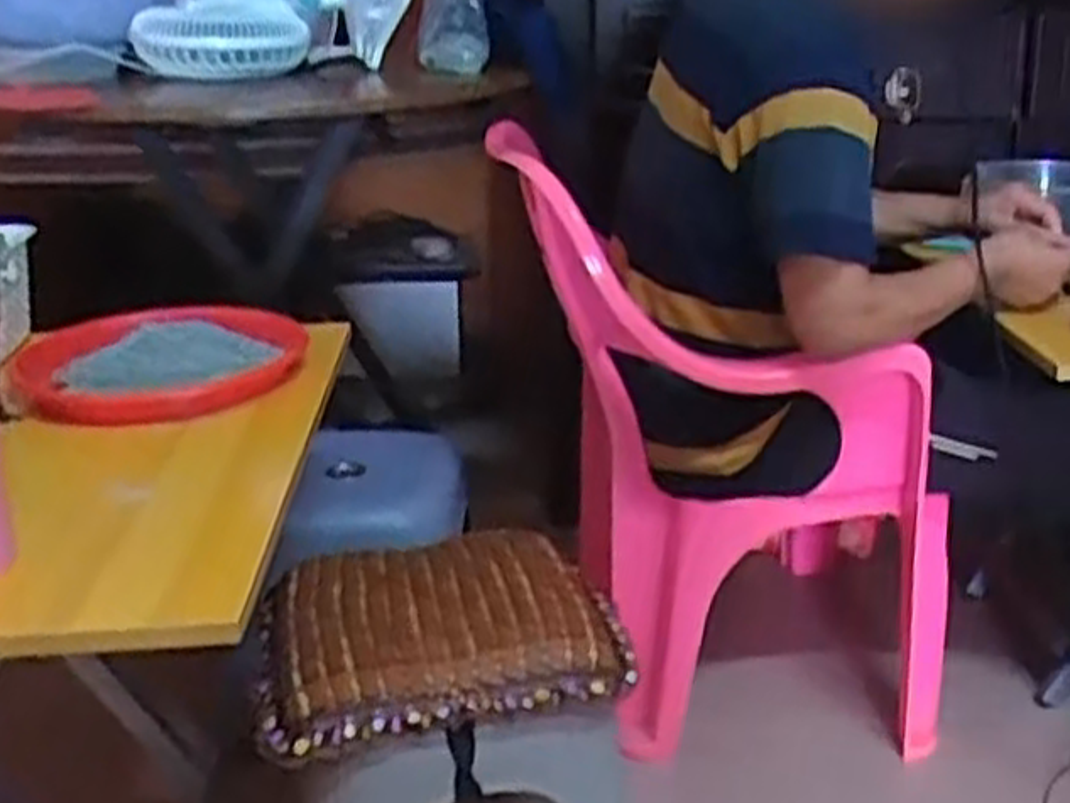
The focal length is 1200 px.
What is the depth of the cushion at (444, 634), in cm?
104.9
